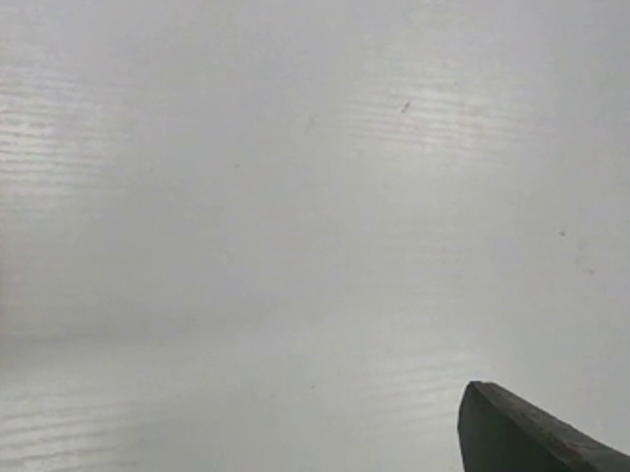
1. Estimate depth: the spot at pixel (60, 381). No need to be exact. Write numbers in words.
twenty-eight centimetres
2. How far is the spot at pixel (528, 190) from the spot at pixel (60, 381)? No need to be exact. Write numbers in words.
twenty-two centimetres
3. Find the distance between the spot at pixel (521, 23) and the camera. No need to be exact. Write numbers in words.
thirty-seven centimetres
4. Given 50 centimetres, is the spot at pixel (435, 307) nearer the camera than that?
yes
5. What is the distance between the camera and the spot at pixel (251, 227)? No need to be exact. Write numbers in words.
thirty-one centimetres
6. Would you say the spot at pixel (233, 268) sits under 20 centimetres away from the camera?
no
